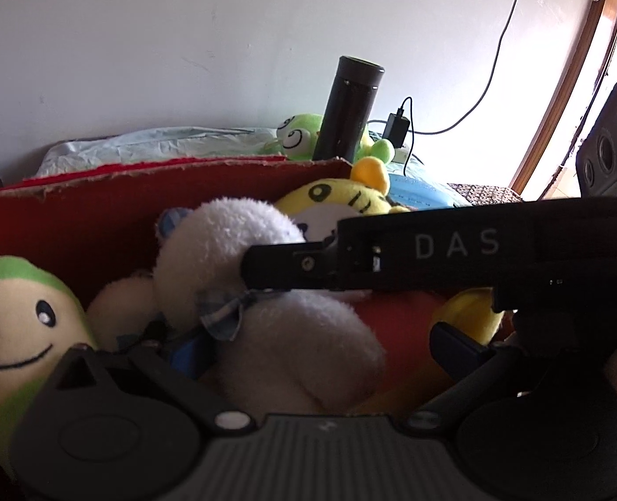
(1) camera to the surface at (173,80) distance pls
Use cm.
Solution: approx. 47.9 cm
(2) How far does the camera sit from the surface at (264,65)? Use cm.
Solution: approx. 53.9 cm
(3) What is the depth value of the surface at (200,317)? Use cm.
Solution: approx. 11.8 cm
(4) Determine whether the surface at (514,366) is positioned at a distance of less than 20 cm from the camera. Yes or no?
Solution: yes
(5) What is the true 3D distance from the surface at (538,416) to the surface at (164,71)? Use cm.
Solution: approx. 61.1 cm
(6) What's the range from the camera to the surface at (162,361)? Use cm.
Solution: approx. 8.1 cm
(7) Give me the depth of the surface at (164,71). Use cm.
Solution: approx. 46.1 cm
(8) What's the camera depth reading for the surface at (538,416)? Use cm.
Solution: approx. 5.1 cm
